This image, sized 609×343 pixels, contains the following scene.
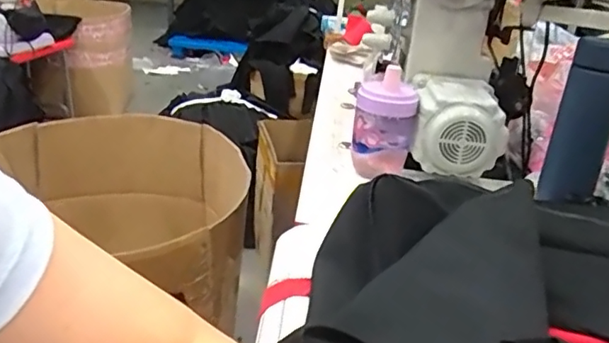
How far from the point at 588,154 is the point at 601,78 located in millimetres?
157

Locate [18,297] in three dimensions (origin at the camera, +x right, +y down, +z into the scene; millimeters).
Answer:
(-130, 57, 253)

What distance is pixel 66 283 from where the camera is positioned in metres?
0.295

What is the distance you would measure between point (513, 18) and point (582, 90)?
158 millimetres

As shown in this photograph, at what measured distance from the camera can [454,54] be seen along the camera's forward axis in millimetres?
840

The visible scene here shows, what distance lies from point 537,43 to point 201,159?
37.57 inches

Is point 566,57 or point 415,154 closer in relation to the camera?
point 415,154

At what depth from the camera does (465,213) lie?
1.648ft

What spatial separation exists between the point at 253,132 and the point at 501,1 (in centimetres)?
146.1

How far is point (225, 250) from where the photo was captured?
107.3cm

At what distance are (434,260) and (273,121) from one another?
1.670 metres

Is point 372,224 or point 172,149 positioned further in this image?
point 172,149

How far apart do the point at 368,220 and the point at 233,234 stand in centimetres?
61.4

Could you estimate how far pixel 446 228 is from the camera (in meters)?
0.492

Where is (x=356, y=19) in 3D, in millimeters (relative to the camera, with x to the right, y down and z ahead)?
(164, -480, 1758)

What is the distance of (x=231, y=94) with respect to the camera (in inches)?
91.30

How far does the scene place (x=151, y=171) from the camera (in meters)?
1.645

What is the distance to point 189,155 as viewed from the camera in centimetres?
157.6

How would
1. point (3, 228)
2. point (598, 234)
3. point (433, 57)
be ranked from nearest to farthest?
point (3, 228) → point (598, 234) → point (433, 57)

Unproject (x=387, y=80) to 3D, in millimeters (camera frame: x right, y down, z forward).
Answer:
(111, -122, 745)

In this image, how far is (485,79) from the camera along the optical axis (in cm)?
82.2

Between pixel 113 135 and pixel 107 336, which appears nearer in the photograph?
pixel 107 336

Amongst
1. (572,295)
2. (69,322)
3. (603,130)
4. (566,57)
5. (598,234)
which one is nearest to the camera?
(69,322)
